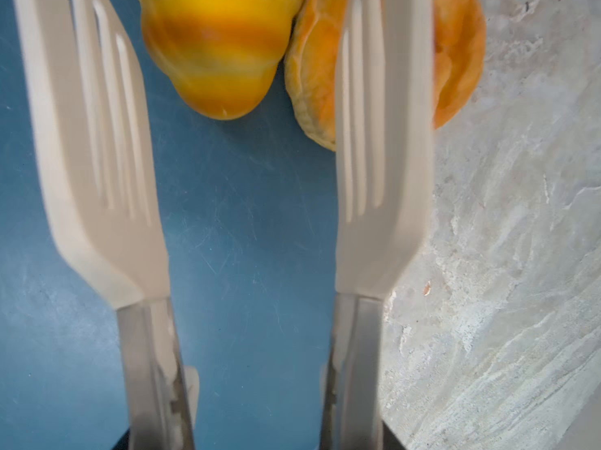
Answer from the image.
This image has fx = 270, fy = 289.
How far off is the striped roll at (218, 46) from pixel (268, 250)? approximately 4.0 in
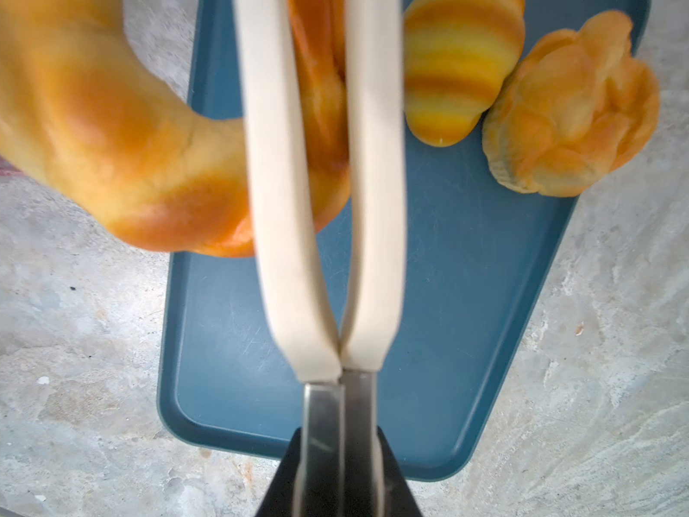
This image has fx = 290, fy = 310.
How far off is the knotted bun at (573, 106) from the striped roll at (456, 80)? approximately 2.4 in
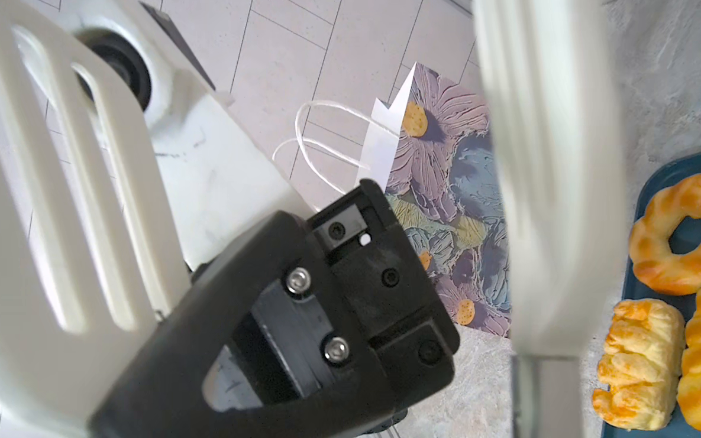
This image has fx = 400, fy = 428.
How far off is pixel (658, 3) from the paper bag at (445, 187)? approximately 13.9 in
